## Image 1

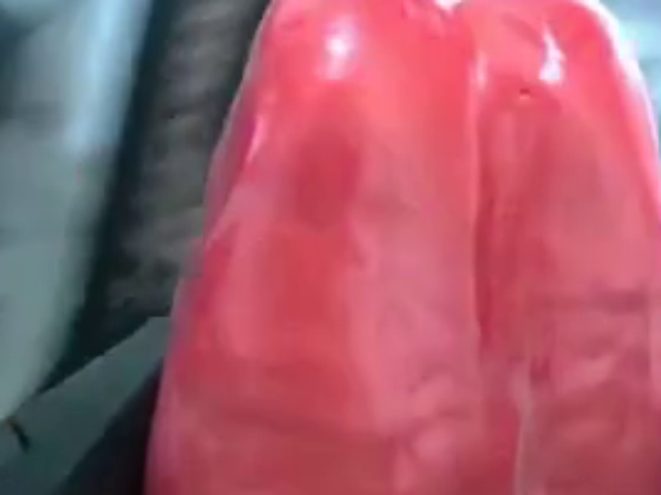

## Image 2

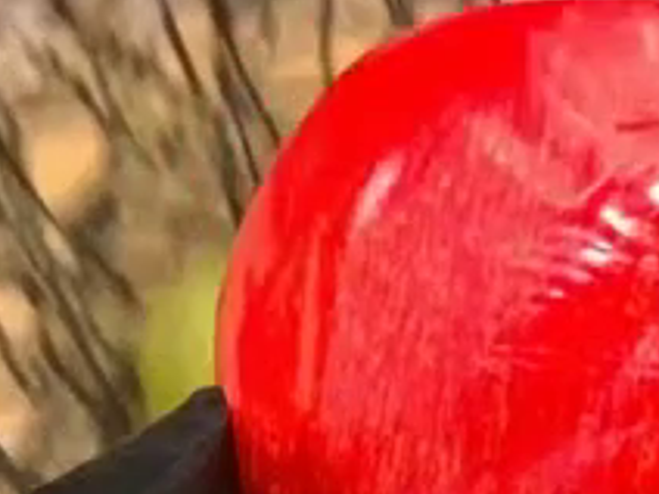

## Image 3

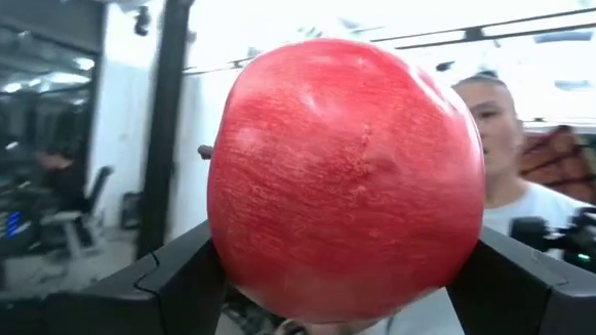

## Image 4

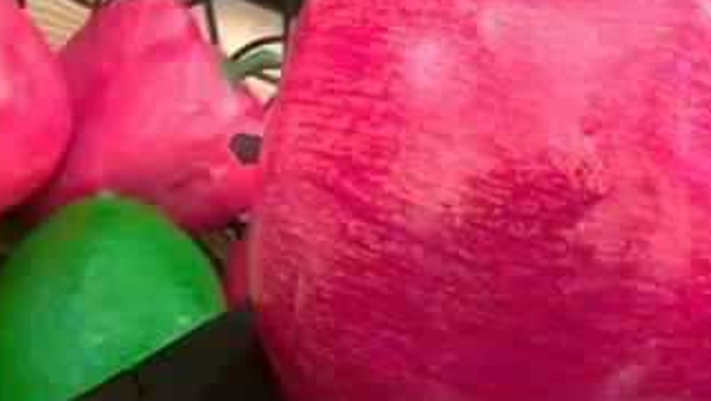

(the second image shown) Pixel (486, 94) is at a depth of 92 millimetres.
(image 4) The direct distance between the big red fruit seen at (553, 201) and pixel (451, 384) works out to 22 millimetres.
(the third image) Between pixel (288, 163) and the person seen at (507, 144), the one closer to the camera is pixel (288, 163).
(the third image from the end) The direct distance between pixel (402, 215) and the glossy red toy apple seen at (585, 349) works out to 20 millimetres.
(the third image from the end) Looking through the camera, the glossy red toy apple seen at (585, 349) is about 86 millimetres away.
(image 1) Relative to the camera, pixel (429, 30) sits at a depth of 80 millimetres.
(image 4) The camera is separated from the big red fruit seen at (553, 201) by 69 millimetres.
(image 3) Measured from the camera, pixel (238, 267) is 80 millimetres away.
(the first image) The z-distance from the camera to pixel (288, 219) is 76 millimetres.
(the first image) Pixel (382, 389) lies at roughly 76 millimetres from the camera.
